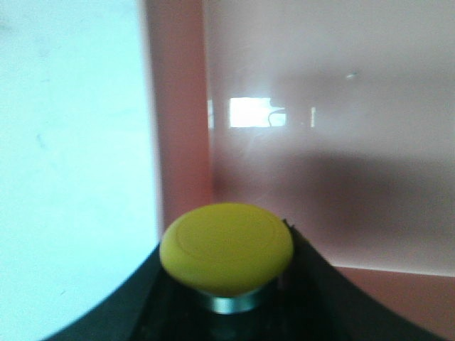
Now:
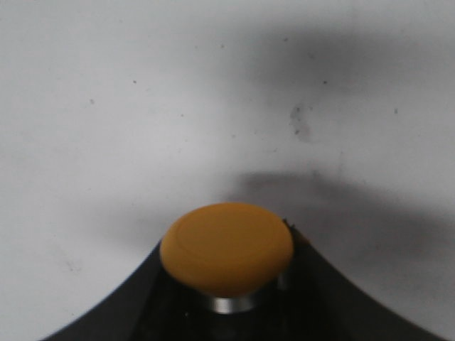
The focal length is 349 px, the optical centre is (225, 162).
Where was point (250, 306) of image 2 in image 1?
moved
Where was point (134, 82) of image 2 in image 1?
out of view
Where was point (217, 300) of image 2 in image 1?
moved
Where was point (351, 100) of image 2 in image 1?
[66, 127]
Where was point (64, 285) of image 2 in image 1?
out of view
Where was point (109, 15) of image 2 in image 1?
out of view
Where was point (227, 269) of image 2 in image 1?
moved
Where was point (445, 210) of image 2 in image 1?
[117, 176]
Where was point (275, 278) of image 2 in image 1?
on the gripper
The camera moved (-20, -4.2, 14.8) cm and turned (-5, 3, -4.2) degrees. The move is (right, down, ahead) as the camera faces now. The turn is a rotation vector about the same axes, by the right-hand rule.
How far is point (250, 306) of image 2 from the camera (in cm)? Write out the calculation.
Match in image 1: it moved, so can't triangulate
Depth by eye ≈ 8.8 cm
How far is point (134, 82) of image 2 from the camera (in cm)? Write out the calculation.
Match in image 1: out of view, so can't triangulate
Depth by eye ≈ 15.4 cm
